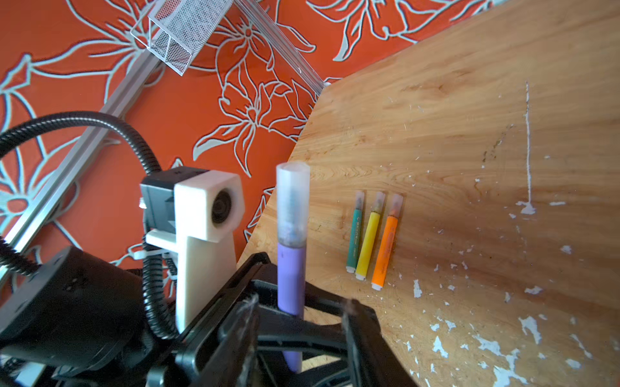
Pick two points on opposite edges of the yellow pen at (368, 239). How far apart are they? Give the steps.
Physical size ≈ 13.4 cm
Edges: (359, 279), (380, 192)
Size in the image = √((380 − 359)² + (279 − 192)²) = 89 px
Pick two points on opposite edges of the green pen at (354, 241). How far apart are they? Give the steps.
Physical size ≈ 13.6 cm
Edges: (350, 272), (362, 191)
Size in the image = √((362 − 350)² + (272 − 191)²) = 82 px
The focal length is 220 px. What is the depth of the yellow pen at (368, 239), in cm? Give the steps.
Depth = focal length × physical size ÷ size in the image = 220 × 13.4 ÷ 89 = 33.1 cm
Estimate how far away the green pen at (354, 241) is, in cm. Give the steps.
Depth = focal length × physical size ÷ size in the image = 220 × 13.6 ÷ 82 = 36.5 cm
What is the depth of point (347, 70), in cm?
69.4
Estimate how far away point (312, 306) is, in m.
0.134
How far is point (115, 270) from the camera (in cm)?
15.4
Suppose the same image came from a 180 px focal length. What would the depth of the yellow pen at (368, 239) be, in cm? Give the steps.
Depth = focal length × physical size ÷ size in the image = 180 × 13.4 ÷ 89 = 27.1 cm
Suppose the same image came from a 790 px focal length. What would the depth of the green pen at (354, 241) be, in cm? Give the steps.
Depth = focal length × physical size ÷ size in the image = 790 × 13.6 ÷ 82 = 131.0 cm
